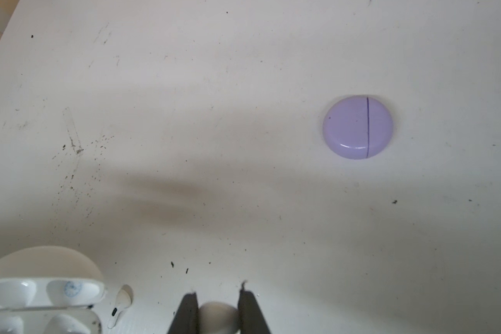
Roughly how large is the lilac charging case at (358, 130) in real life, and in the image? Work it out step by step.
Actual span ≈ 4.7 cm
Edge pixels: (358, 96), (358, 158)
Span in the image = 158 − 96 = 62 px
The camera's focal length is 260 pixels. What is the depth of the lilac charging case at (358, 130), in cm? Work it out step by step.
Distance from the camera = focal length × actual span / span in the image = 260 × 4.7 / 62 = 19.7 cm
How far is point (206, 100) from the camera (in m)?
0.289
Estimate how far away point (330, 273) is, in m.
0.194
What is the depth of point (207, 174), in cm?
25.8
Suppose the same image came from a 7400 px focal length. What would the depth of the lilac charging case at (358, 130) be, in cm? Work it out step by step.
Distance from the camera = focal length × actual span / span in the image = 7400 × 4.7 / 62 = 561.0 cm
